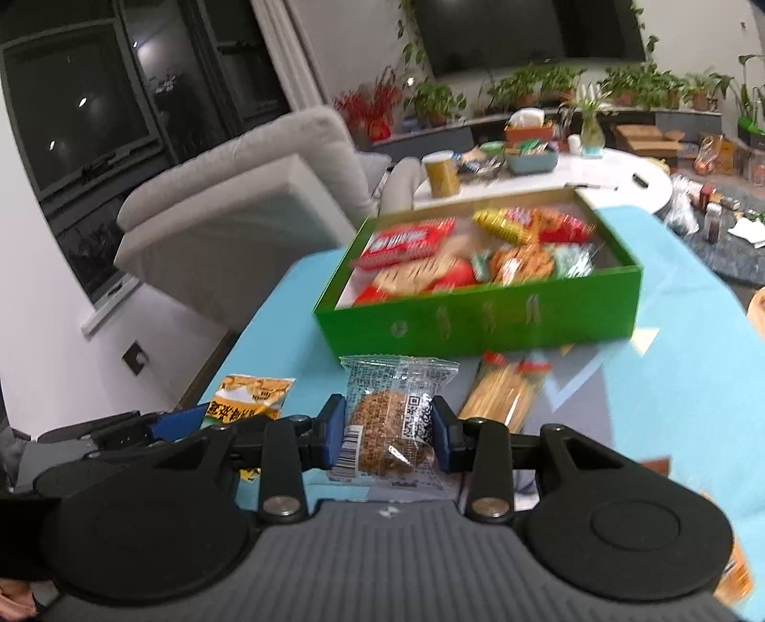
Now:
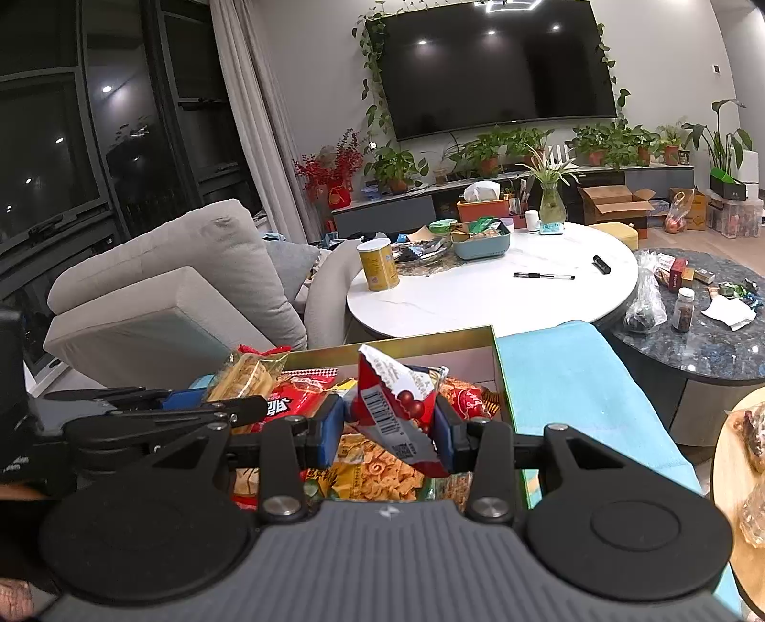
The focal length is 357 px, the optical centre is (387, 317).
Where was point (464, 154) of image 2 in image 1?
[501, 89]
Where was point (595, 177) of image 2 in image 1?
[626, 117]
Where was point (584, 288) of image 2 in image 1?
[626, 197]
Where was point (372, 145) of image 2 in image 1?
[409, 81]
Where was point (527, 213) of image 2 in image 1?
[570, 138]
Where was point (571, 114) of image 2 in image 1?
[602, 55]
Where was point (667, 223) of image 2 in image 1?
[696, 165]
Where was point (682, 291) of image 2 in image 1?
[710, 206]
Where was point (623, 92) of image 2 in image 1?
[652, 38]
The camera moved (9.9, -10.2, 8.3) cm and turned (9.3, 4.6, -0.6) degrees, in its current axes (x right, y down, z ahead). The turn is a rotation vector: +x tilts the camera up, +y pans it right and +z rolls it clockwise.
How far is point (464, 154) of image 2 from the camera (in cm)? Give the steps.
Same point in image 1: (501, 89)
Lens distortion: too large to triangulate
Estimated depth ~ 209.6 cm
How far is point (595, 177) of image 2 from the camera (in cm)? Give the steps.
Same point in image 1: (626, 117)
Lens distortion: too large to triangulate
Estimated depth ~ 190.9 cm
